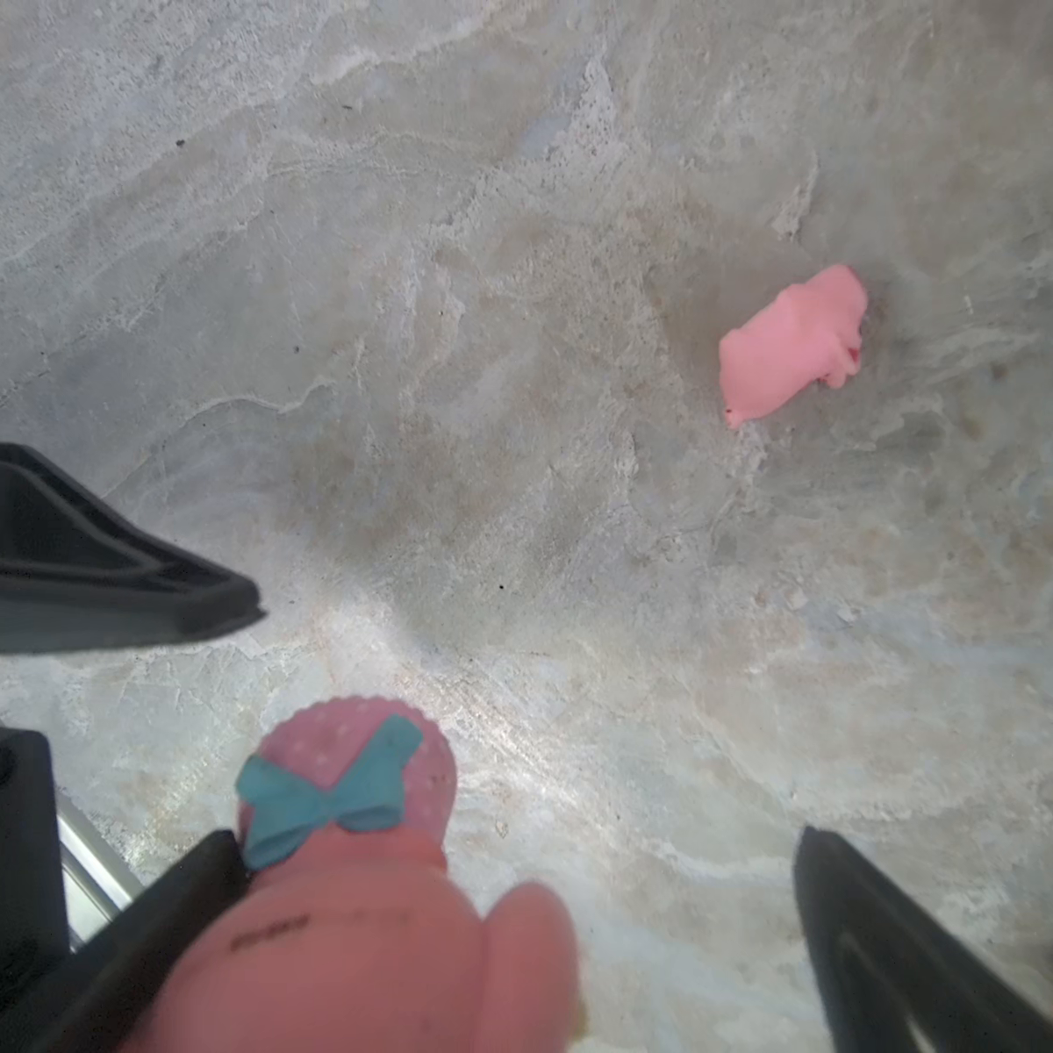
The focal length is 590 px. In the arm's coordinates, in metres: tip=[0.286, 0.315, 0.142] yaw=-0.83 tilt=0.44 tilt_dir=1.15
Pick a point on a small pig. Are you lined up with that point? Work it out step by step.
Small pig: pixel (794, 343)
Going straight down, the gripper lands at: (533, 863)
Error right in the picture: about 0.059 m
Error up in the picture: about 0.096 m
Picture right, in the arm's axes = (cos(yaw), sin(yaw)) = (cos(-0.83), sin(-0.83)) = (0.675, -0.738)
Picture up, in the arm's axes = (-sin(yaw), cos(yaw)) = (0.738, 0.675)
Move = error right * picture right + error up * picture up = 0.059 * (0.675, -0.738) + 0.096 * (0.738, 0.675) = (0.111, 0.021) m
New position = tip + move = (0.286, 0.315) + (0.111, 0.021) = (0.397, 0.336) m
Length of the move = sqrt(0.111^2 + 0.021^2) = 0.113 m
Lined up (within 0.02 m)? 0.113 >= 0.02, so no
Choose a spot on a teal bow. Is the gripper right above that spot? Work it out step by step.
Teal bow: pixel (375, 794)
Going straight down, the gripper lands at: (533, 863)
Error right in the picture: about -0.021 m
Error up in the picture: about 0.014 m
Picture right, in the arm's axes = (cos(yaw), sin(yaw)) = (cos(-0.83), sin(-0.83)) = (0.675, -0.738)
Picture up, in the arm's axes = (-sin(yaw), cos(yaw)) = (0.738, 0.675)
Move = error right * picture right + error up * picture up = -0.021 * (0.675, -0.738) + 0.014 * (0.738, 0.675) = (-0.004, 0.025) m
New position = tip + move = (0.286, 0.315) + (-0.004, 0.025) = (0.282, 0.340) m
Length of the move = sqrt((-0.004)^2 + 0.025^2) = 0.025 m
Lined up (within 0.02 m)? 0.025 >= 0.02, so no
